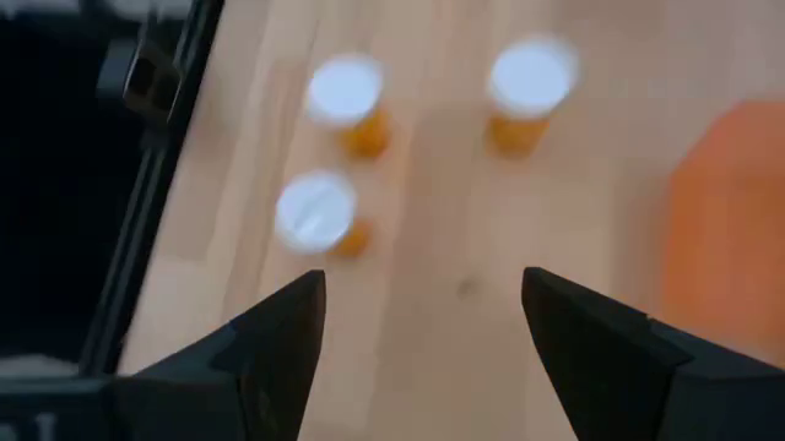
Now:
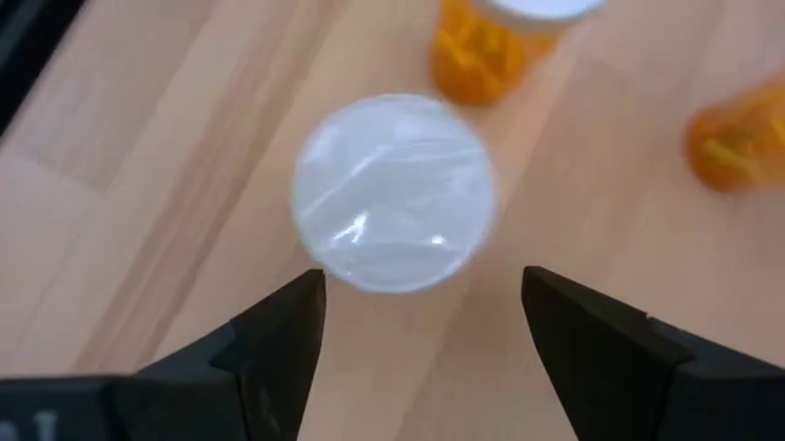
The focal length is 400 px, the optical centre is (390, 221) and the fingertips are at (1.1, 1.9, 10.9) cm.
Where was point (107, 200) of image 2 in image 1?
[203, 271]
